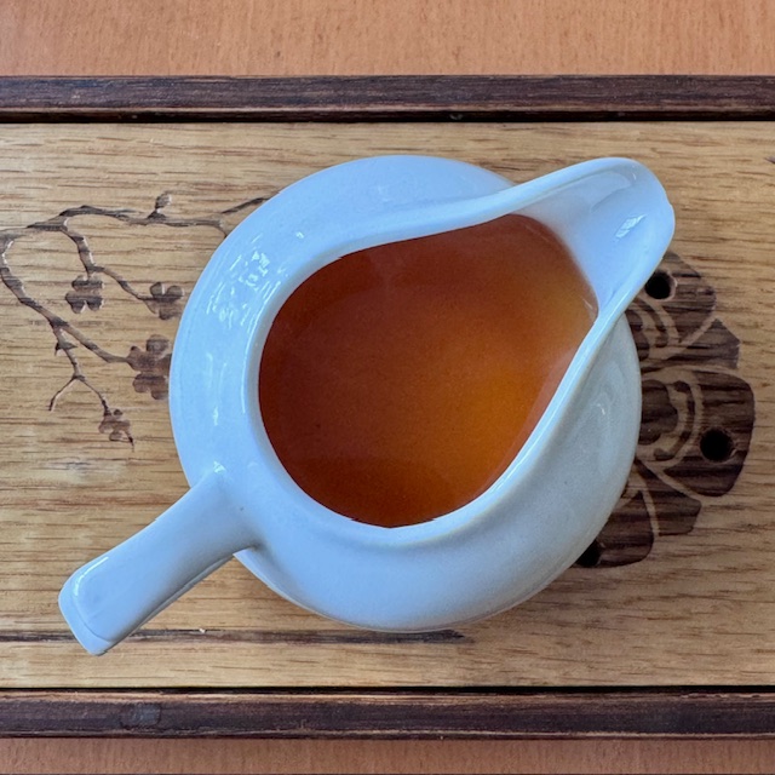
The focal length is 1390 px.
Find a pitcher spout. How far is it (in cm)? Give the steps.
Location: (608, 225)
Opposite edges: (583, 162), (636, 293)
Span in pixels = sqrt((636 - 583)**2 + (293 - 162)**2) = 141 px
Real span ~ 2.5 cm
Distance = focal length * real span / span in pixels = 1390 * 2.5 / 141 = 24.6 cm
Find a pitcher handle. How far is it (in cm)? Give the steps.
Location: (154, 567)
Opposite edges: (72, 627), (231, 504)
Span in pixels = sqrt((231 - 72)**2 + (627 - 504)**2) = 201 px
Real span ~ 3.3 cm
Distance = focal length * real span / span in pixels = 1390 * 3.3 / 201 = 22.8 cm
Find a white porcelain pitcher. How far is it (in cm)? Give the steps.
Location: (326, 539)
Opposite edges: (79, 636), (665, 205)
Span in pixels = sqrt((665 - 79)**2 + (636 - 205)**2) = 727 px
Real span ~ 12.7 cm
Distance = focal length * real span / span in pixels = 1390 * 12.7 / 727 = 24.3 cm
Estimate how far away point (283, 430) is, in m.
0.252
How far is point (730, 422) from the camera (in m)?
0.301
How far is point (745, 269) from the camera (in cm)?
30.6
